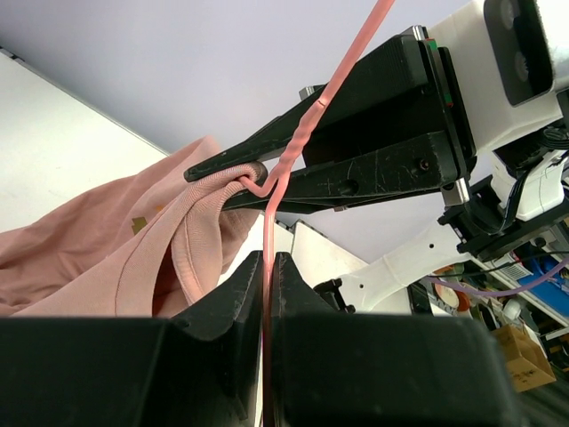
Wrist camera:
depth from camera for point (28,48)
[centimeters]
68.1 centimeters
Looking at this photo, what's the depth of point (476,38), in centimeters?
13.1 centimeters
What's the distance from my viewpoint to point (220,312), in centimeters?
8.3 centimeters
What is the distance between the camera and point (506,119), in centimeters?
13.2 centimeters
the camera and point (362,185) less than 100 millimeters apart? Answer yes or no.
No
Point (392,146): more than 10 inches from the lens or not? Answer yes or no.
No
